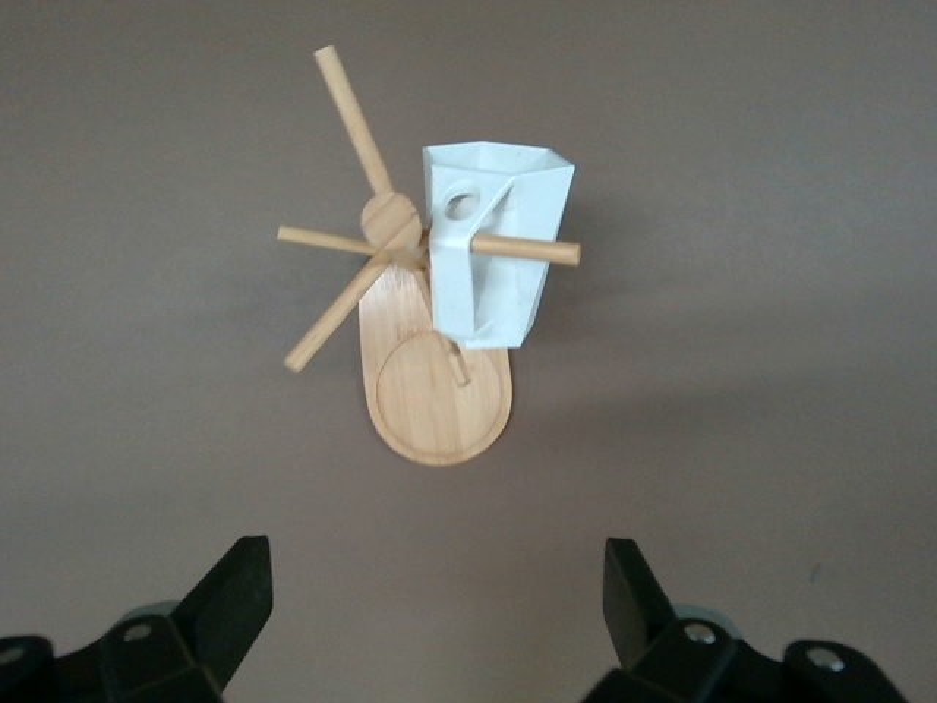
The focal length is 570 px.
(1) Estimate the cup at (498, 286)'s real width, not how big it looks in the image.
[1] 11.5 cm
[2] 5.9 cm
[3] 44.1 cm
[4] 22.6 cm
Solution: 2
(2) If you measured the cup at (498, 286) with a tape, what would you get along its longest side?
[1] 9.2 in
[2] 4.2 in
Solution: 2
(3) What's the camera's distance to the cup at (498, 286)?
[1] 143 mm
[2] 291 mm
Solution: 2
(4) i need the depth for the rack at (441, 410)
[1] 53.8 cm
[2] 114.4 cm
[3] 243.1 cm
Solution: 1
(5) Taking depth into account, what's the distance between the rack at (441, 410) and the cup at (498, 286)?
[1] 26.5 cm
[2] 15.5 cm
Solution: 1
